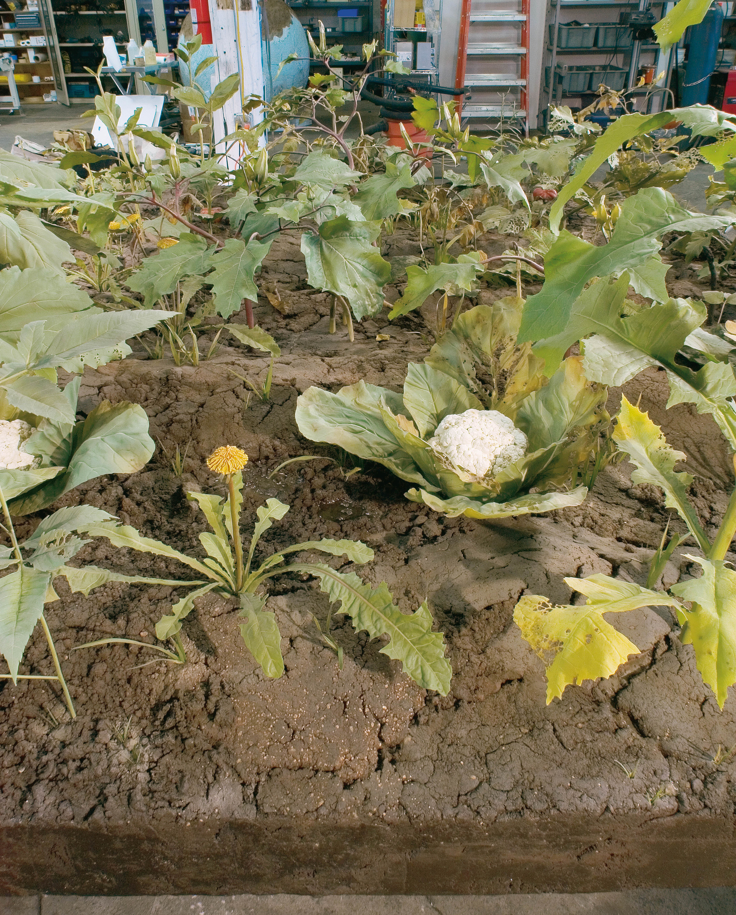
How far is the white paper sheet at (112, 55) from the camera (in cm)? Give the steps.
Endpoints: (105, 35), (117, 71)
Physical size ≈ 25.8 cm
Size in pixels = √((117 − 105)² + (71 − 35)²) = 38 px
Focal length ≈ 650 px
Depth = focal length × physical size / size in pixels = 650 × 25.8 / 38 = 441.3 cm
